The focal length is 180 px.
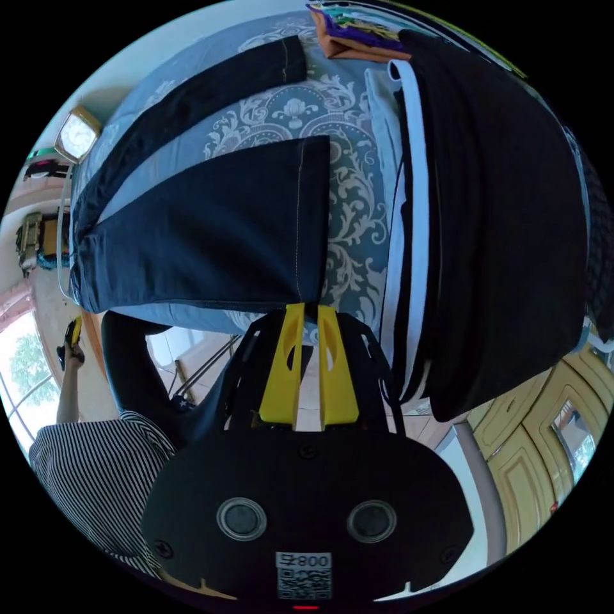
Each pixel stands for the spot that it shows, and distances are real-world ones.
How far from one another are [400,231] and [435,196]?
2.05 inches

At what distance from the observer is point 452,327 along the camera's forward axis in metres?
0.120

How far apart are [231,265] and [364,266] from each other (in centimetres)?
19.7

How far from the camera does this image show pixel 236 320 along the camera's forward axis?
286mm

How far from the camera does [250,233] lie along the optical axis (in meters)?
0.239

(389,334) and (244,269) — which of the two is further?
(244,269)

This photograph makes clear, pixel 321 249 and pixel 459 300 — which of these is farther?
pixel 321 249

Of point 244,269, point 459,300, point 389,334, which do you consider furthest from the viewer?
point 244,269

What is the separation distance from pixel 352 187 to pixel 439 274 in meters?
0.176

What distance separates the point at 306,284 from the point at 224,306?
0.457 ft

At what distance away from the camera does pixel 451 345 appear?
124mm

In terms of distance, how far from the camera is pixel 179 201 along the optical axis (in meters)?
0.245

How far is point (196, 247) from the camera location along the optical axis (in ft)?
0.847

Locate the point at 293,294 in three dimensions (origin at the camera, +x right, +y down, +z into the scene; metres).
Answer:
(-0.025, -0.025, 0.249)

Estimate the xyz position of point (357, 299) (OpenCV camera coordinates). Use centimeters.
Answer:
(6.7, -1.9, 25.0)

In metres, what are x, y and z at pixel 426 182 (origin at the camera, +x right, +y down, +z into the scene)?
(0.090, -0.101, 0.100)

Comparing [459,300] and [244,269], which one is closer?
[459,300]

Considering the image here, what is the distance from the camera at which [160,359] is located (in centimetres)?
151.2

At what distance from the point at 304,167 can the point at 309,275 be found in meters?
0.157

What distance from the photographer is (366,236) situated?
0.742ft

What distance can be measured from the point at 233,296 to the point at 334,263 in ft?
0.532

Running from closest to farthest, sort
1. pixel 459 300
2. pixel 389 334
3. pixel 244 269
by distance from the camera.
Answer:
pixel 459 300 → pixel 389 334 → pixel 244 269

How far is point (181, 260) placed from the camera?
0.268 meters
